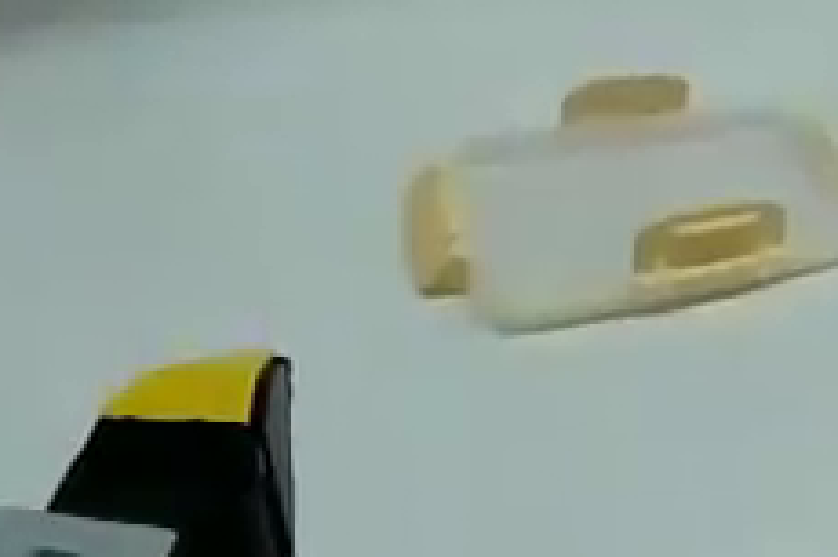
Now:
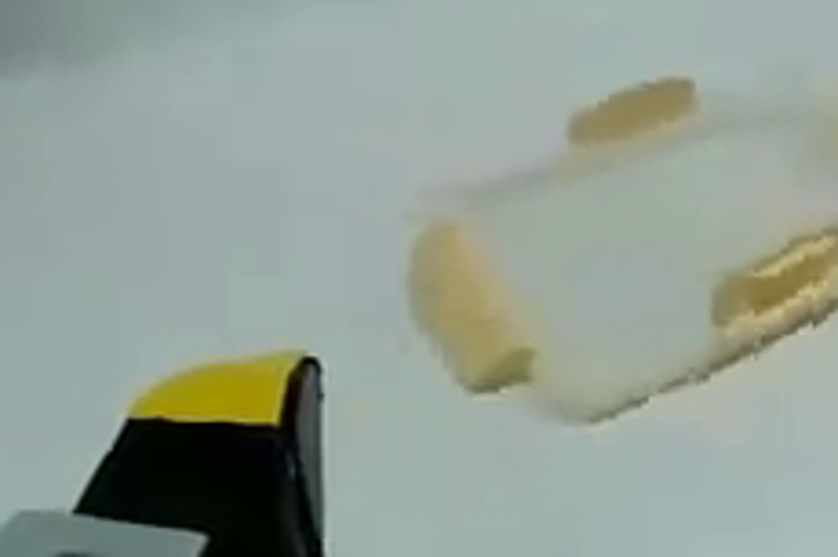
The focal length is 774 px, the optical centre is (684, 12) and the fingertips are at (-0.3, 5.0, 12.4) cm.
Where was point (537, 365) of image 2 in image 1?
[474, 280]
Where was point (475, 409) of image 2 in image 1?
[421, 310]
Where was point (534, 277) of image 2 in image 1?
[493, 216]
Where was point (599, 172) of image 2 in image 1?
[582, 150]
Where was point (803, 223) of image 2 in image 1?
[733, 198]
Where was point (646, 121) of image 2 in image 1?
[634, 111]
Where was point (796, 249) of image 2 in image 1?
[720, 216]
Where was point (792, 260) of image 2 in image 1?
[715, 225]
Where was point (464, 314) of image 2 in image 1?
[429, 236]
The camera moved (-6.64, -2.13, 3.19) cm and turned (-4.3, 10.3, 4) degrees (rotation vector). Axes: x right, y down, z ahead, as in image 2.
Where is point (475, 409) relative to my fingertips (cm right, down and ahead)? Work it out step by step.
Same point in image 1: (421, 310)
Lens distortion: large, but it has little effect on this depth
Corrected for the turn = (421, 310) rotated by (4.3, -10.3, -4) degrees = (285, 289)
Disparity in x = 285 − 475 = -190 px
Pixels from centre = 285 − 684 = -399 px
Depth = (focal length × move right − pixels from centre × move ahead) ÷ disparity = (774 × (-6.64) − (-399) × 3.19) ÷ (-190) = (-5139.36 − (-1272.81)) ÷ (-190) = -3866.55 ÷ (-190) = 20.4 cm
Right of the camera ≈ -6.3 cm
Down from the camera ≈ 11.9 cm
From the fingertips = (right, down, depth) − fingertips = (-6.3, 11.9, 20.4) − (-0.3, 5.0, 12.4) = (-6.0, 6.9, 8.0) cm
Between the fingers? no
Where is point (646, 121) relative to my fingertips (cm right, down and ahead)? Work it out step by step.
Same point in image 1: (634, 111)
Lens distortion: small
Corrected for the turn = (634, 111) rotated by (4.3, -10.3, -4) degrees = (497, 62)
Disparity in x = 497 − 646 = -149 px
Pixels from centre = 497 − 684 = -187 px
Depth = (focal length × move right − pixels from centre × move ahead) ÷ disparity = (774 × (-6.64) − (-187) × 3.19) ÷ (-149) = (-5139.36 − (-596.53)) ÷ (-149) = -4542.83 ÷ (-149) = 30.5 cm
Right of the camera = (x − centre x) × depth ÷ focal length = (646 − 684) × 30.5 ÷ 774 = -1.5 cm
Down from the camera = (y − centre y) × depth ÷ focal length = (121 − 12) × 30.5 ÷ 774 = 4.3 cm
From the fingertips = (right, down, depth) − fingertips = (-1.5, 4.3, 30.5) − (-0.3, 5.0, 12.4) = (-1.2, -0.7, 18.1) cm
Between the fingers? no
